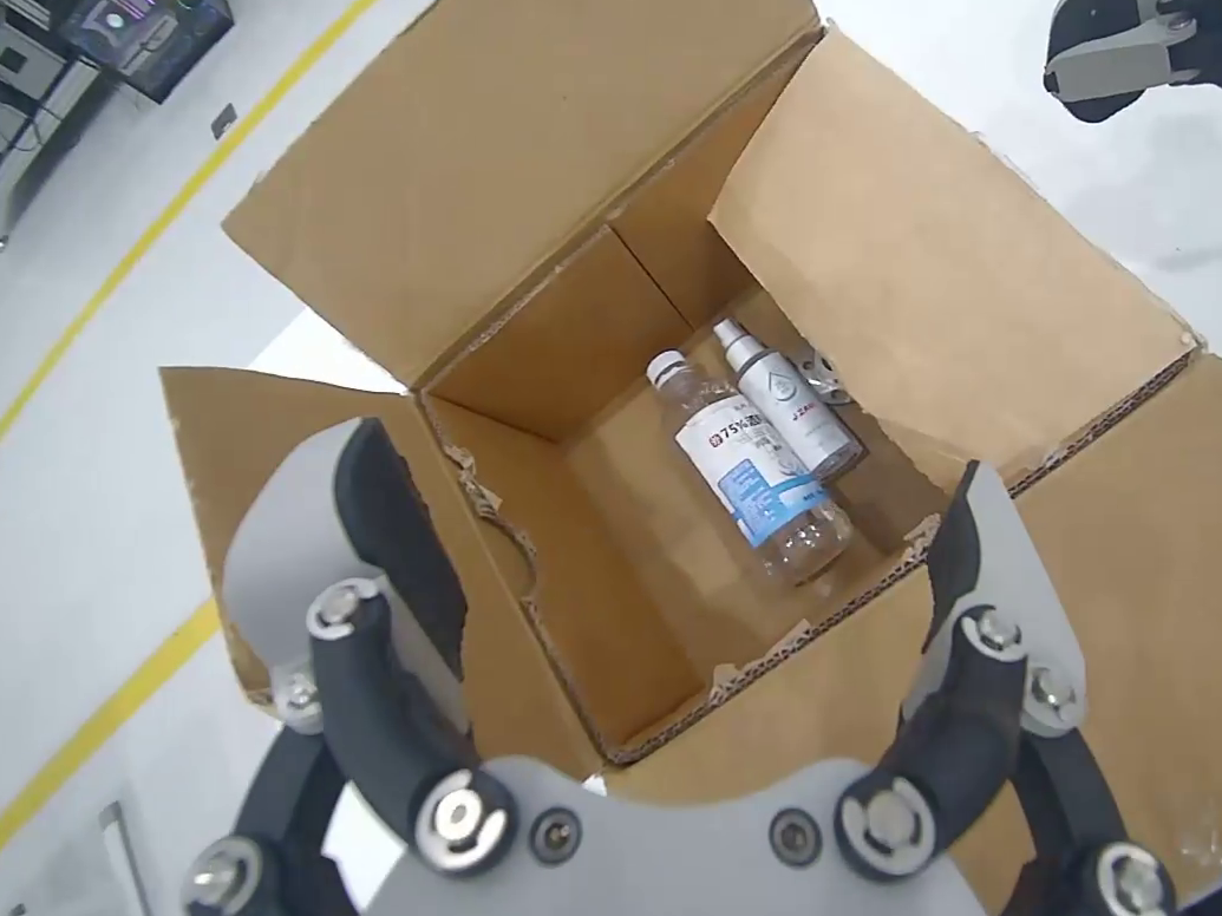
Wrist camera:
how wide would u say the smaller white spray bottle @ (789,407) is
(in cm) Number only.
3.8
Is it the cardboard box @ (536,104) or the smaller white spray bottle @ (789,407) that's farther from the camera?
smaller white spray bottle
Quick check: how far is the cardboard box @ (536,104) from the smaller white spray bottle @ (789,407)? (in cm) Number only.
22.9
